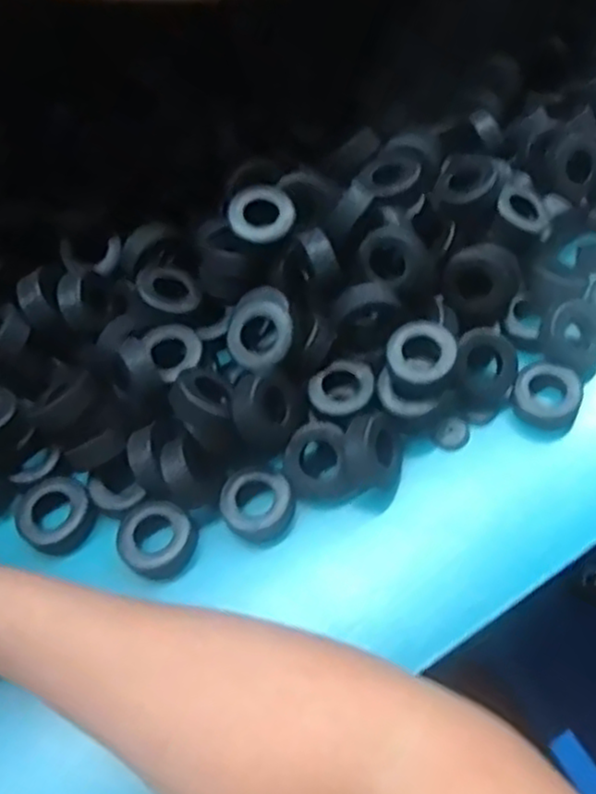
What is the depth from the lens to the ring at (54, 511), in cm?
39.0
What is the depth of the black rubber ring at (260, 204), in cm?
42.0
